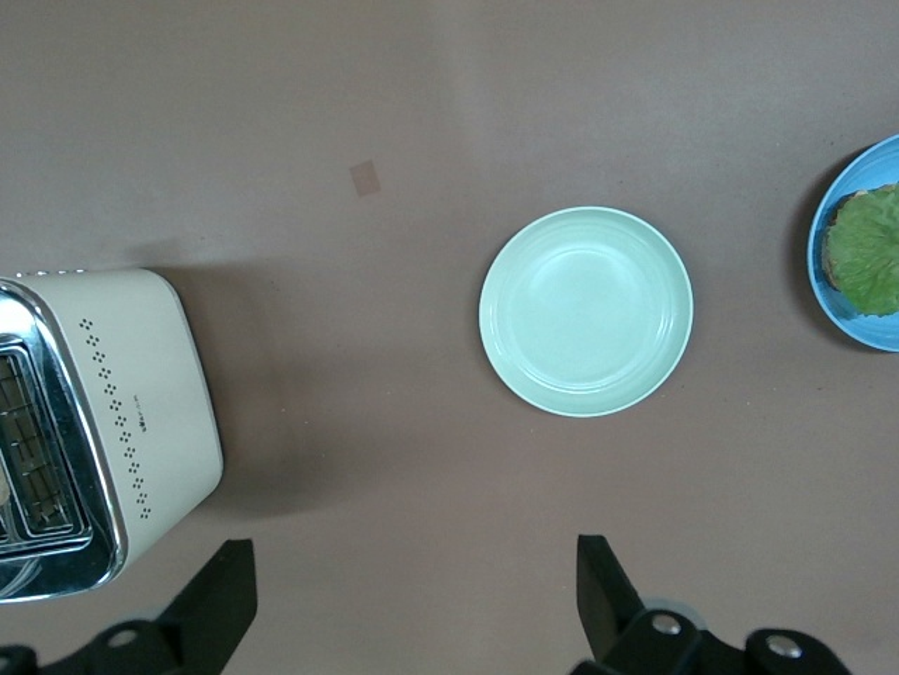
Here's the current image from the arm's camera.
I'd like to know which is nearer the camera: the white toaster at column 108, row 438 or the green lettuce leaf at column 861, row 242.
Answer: the white toaster
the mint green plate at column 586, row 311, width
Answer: 7.9 inches
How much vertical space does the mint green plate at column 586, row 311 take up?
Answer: 0.7 inches
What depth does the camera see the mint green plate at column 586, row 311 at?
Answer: 20.8 inches
